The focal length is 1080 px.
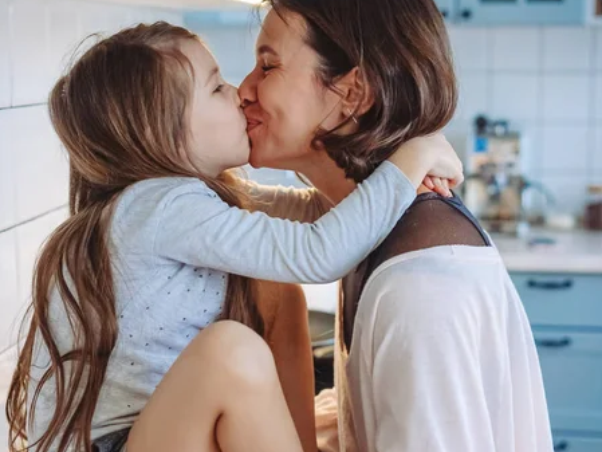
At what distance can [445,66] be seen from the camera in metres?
1.36

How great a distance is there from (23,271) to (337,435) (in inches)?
19.8

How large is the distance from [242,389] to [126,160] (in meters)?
0.32

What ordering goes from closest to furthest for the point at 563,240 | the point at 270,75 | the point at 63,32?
1. the point at 270,75
2. the point at 63,32
3. the point at 563,240

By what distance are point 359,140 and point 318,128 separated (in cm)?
6

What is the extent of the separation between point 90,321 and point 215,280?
168 millimetres

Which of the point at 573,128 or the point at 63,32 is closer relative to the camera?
the point at 63,32

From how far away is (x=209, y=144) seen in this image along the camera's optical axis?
4.27 ft

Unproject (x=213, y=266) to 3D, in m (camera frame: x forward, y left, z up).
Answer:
(1.19, 0.10, -0.04)

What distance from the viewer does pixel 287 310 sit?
1.44 metres

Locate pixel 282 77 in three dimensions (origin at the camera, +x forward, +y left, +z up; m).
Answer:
(1.37, 0.02, 0.19)

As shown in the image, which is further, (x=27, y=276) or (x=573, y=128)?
(x=573, y=128)

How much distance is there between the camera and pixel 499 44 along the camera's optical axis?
11.7 ft

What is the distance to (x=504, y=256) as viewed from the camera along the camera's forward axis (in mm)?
3027

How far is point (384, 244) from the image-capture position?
1263 millimetres

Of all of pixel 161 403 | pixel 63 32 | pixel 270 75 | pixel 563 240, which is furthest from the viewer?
pixel 563 240

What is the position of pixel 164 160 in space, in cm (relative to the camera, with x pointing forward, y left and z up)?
(123, 16, 8)

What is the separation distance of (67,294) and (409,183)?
0.41 meters

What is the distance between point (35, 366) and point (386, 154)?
0.51 metres

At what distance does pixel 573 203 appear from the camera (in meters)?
3.57

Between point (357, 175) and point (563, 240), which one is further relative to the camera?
point (563, 240)

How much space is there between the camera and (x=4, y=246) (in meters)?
1.42

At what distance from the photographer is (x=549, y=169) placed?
11.7 ft
